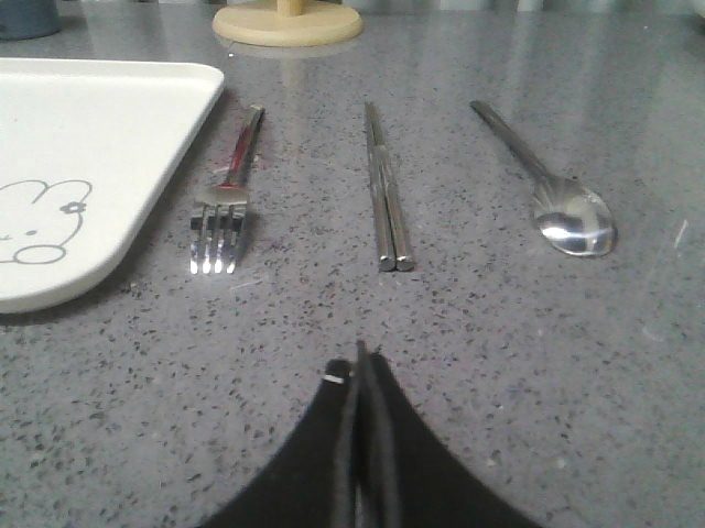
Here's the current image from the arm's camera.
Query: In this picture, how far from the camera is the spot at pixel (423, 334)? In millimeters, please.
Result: 196 millimeters
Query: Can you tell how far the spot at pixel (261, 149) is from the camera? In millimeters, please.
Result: 320 millimeters
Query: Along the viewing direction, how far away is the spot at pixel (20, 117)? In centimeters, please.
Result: 34.6 centimeters
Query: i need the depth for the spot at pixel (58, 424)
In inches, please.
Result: 6.4 inches
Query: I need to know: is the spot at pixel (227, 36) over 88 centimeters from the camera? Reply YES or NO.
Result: NO
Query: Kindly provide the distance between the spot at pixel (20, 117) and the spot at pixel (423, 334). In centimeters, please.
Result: 30.1 centimeters
